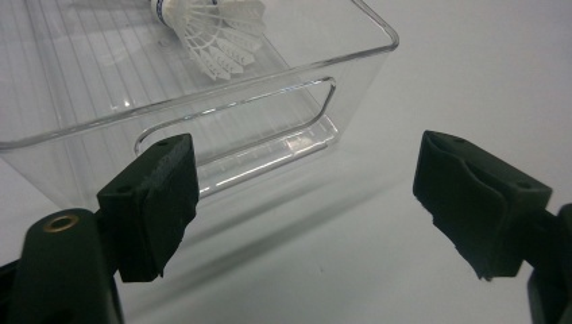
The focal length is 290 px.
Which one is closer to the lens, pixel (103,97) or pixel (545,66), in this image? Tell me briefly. Pixel (103,97) is nearer the lens.
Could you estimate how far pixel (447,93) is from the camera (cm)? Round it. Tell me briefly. 25 centimeters from the camera.
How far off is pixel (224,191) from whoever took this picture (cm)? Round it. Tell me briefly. I'd say 16 centimeters.
